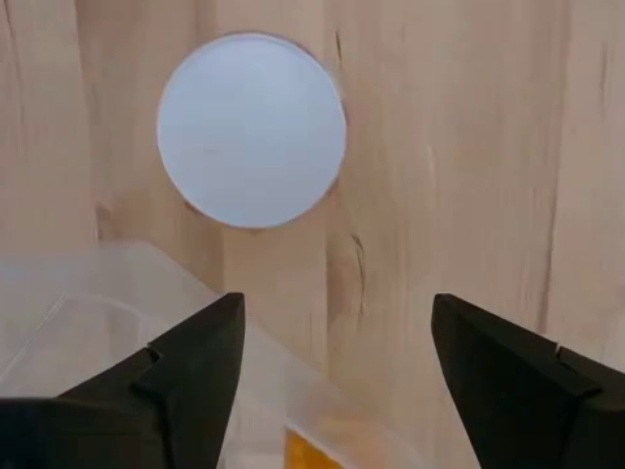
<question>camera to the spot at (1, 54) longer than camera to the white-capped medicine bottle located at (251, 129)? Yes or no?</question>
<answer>Yes.</answer>
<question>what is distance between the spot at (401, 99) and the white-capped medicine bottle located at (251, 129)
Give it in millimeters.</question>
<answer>My estimate is 85 mm.</answer>
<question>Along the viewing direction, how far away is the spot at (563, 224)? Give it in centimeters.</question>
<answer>About 17.1 cm.</answer>
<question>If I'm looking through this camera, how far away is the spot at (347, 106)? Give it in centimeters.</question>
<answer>The spot at (347, 106) sits about 16.2 cm away.</answer>
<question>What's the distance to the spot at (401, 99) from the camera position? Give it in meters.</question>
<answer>0.163 m from the camera.</answer>
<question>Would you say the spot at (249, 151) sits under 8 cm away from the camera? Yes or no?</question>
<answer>No.</answer>
